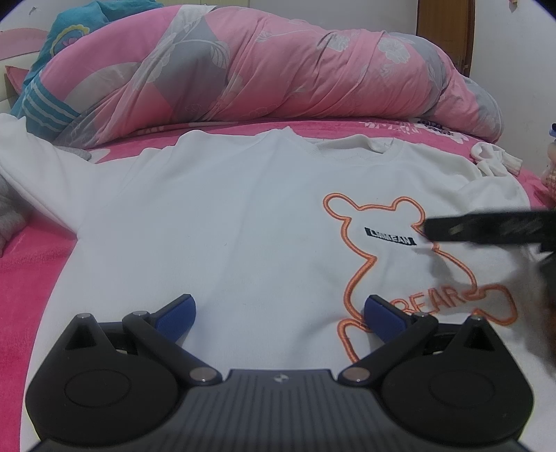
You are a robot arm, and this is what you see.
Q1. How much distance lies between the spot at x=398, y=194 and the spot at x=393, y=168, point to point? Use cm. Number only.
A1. 7.0

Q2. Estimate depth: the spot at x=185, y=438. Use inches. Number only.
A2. 1.5

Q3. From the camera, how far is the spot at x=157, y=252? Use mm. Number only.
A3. 168

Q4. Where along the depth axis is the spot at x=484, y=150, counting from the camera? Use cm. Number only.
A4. 37.9

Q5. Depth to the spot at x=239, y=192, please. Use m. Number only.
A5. 0.233

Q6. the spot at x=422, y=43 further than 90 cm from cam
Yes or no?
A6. no

